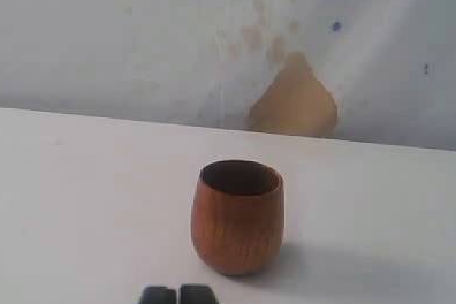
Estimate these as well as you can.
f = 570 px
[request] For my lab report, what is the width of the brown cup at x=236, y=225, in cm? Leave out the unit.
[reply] 7.2
